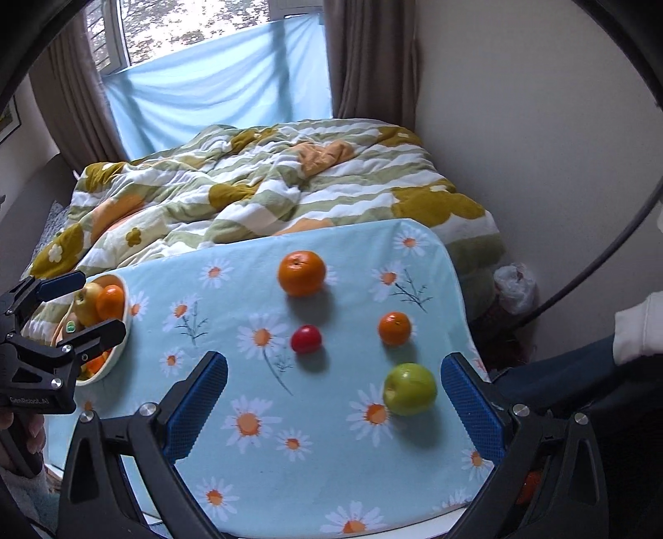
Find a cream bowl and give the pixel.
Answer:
(116,354)

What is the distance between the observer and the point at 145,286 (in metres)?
0.335

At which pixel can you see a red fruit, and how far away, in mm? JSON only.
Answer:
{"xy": [306, 339], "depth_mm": 261}

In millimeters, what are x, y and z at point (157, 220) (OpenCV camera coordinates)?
(-552, -199, 653)

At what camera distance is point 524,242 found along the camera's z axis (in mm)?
595

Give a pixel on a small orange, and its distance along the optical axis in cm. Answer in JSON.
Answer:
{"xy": [395, 328], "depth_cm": 25.6}

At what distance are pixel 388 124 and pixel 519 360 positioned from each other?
1143mm

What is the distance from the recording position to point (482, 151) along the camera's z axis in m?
0.684

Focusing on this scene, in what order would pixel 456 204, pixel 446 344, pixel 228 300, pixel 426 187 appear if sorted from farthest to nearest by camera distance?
pixel 426 187, pixel 456 204, pixel 228 300, pixel 446 344

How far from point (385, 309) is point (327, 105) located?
142.3 cm

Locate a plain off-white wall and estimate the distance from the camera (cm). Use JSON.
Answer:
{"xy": [518, 125], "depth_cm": 47.3}

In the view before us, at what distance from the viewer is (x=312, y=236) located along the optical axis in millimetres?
374

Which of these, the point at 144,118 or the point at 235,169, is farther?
the point at 144,118

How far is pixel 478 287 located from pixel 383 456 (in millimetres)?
518

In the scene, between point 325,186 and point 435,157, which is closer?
point 325,186

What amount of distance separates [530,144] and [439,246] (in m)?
0.534

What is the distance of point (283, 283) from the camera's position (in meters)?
0.293

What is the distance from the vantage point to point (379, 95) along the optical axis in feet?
3.487

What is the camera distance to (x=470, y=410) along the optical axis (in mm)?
78

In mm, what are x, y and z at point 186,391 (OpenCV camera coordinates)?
(-52, 39, 75)

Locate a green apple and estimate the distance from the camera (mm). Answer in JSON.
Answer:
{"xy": [409, 389], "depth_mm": 204}

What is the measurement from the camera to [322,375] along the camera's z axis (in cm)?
26.0

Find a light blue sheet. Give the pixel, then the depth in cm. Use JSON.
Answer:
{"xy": [216, 95], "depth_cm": 102.3}
